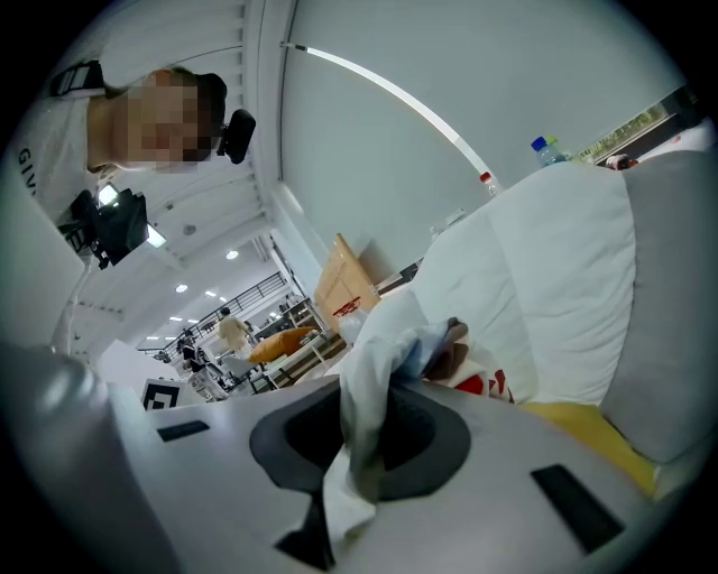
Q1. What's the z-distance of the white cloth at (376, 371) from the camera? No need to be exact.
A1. 3 inches

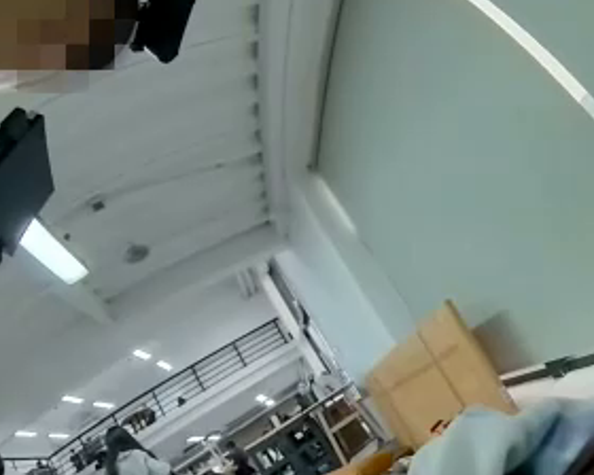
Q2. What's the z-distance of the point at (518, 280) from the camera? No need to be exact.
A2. 44 inches

